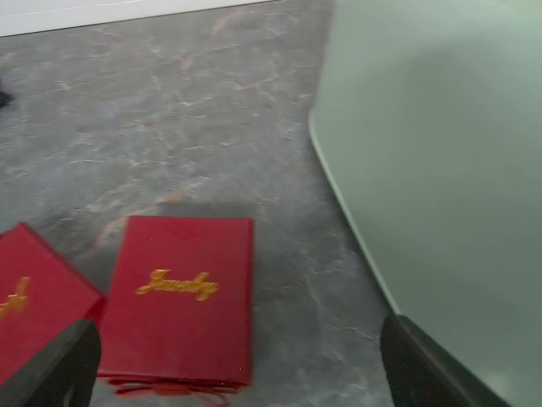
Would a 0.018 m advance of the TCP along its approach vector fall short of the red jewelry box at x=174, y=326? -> Yes
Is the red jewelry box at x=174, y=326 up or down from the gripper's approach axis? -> Down
